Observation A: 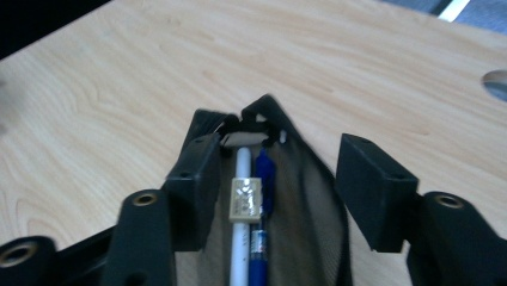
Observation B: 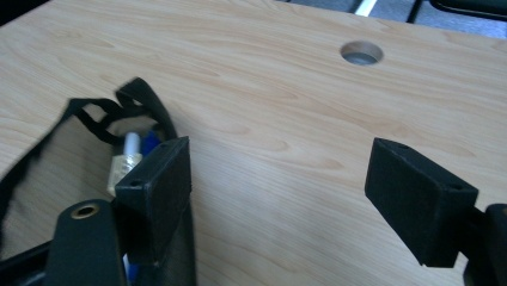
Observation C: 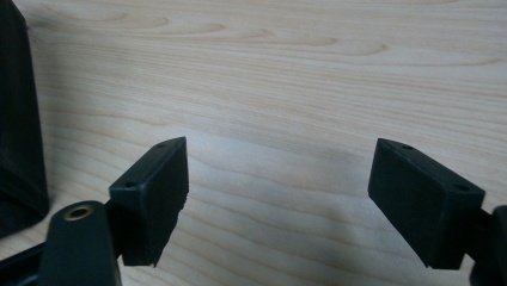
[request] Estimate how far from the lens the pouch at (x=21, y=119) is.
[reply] around 14.5 cm
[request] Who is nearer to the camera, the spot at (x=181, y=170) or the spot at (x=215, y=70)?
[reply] the spot at (x=181, y=170)
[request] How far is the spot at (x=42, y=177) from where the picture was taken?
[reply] around 14.3 cm
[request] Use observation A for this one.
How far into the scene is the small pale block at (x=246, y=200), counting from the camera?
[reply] around 20.0 cm
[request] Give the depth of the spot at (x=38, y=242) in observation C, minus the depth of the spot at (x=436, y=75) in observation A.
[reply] -14.9 cm
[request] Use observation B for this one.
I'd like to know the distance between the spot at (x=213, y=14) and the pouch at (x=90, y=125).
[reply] around 26.3 cm
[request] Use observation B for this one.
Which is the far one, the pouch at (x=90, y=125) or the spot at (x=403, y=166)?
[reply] the pouch at (x=90, y=125)
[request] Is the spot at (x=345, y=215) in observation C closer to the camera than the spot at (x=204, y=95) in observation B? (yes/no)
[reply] yes
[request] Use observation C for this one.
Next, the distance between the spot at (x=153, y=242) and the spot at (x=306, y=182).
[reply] around 8.1 cm
